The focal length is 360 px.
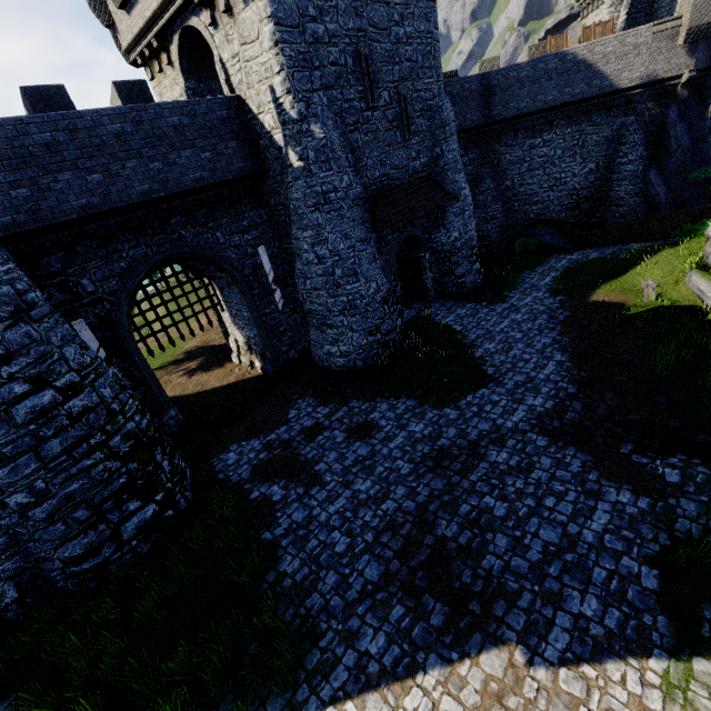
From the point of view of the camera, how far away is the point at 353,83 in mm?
13492

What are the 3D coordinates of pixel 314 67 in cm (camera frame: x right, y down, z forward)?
(-139, -988, 1218)

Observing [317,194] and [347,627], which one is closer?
[347,627]

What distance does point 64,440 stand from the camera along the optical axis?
8.45 meters

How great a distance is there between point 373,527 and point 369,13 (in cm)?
1774

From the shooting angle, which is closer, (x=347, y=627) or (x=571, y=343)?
(x=347, y=627)

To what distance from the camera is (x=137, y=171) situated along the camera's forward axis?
11.4 m

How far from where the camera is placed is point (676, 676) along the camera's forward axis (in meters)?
5.42

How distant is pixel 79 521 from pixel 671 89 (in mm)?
33325

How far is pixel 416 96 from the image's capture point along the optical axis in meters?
16.1

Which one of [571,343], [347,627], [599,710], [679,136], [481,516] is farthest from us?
[679,136]

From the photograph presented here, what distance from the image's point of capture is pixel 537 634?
6207 millimetres

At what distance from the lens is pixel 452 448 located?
10.7 meters

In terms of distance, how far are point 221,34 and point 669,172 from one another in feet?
81.3

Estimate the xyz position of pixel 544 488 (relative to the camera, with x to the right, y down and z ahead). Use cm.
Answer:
(461, 323, 866)

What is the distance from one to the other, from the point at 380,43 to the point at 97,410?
53.9ft

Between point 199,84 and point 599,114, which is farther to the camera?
point 599,114

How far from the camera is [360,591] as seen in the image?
25.4 feet

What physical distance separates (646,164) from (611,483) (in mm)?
22618

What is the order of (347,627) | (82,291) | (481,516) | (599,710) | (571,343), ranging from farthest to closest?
(571,343)
(82,291)
(481,516)
(347,627)
(599,710)

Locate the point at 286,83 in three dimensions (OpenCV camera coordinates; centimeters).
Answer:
(-230, -899, 1177)

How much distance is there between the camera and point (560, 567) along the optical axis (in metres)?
7.02

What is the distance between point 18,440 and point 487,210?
2579cm
